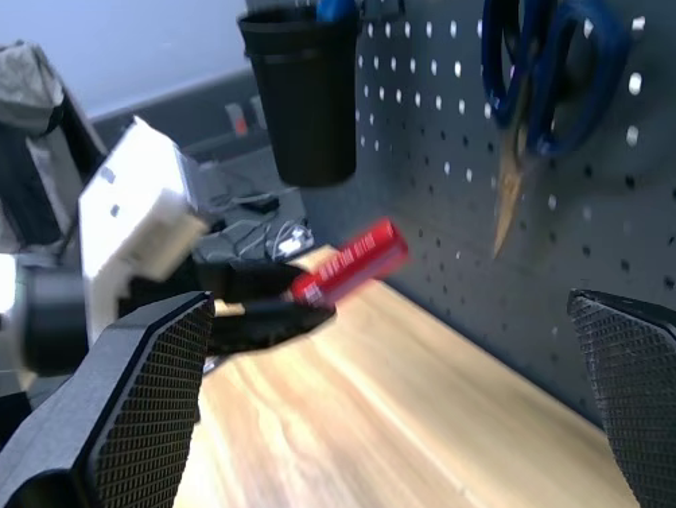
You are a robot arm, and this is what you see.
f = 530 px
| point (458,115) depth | 34.0 cm |
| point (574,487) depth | 31.3 cm |
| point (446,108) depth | 34.6 cm |
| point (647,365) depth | 8.0 cm |
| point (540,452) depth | 33.9 cm |
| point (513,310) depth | 37.6 cm |
